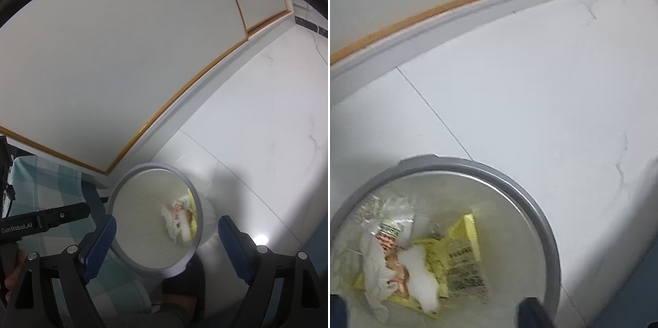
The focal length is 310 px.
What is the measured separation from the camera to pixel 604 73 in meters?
0.715

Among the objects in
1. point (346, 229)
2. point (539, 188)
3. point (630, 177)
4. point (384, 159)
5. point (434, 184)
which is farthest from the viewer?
point (630, 177)

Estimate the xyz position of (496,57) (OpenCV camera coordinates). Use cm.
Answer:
(1.1, -20.8, 58.8)

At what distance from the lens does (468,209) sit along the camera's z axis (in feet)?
1.078

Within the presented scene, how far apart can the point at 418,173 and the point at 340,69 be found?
22.2 centimetres

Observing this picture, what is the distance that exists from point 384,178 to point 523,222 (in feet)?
0.411

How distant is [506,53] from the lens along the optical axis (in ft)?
1.973

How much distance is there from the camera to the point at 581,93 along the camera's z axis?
0.658 metres

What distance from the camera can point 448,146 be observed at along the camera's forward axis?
50.1 cm

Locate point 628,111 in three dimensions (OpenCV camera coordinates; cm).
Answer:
(33.0, -13.7, 71.4)

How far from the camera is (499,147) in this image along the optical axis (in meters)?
0.539

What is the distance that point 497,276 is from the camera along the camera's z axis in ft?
1.058

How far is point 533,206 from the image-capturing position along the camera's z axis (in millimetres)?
262

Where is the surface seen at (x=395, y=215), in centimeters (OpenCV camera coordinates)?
(-13.7, 7.0, 41.4)

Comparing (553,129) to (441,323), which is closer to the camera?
(441,323)

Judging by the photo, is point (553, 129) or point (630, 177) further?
point (630, 177)

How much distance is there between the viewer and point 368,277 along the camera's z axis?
0.360 meters

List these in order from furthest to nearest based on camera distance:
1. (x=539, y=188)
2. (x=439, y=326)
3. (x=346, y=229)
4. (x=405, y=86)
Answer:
(x=539, y=188) → (x=405, y=86) → (x=439, y=326) → (x=346, y=229)

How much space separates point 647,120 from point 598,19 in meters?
0.302

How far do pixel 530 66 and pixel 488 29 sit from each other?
11.0 centimetres

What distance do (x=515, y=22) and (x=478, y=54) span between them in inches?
5.70

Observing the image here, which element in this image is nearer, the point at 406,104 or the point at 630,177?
the point at 406,104

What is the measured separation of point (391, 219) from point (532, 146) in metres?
0.283
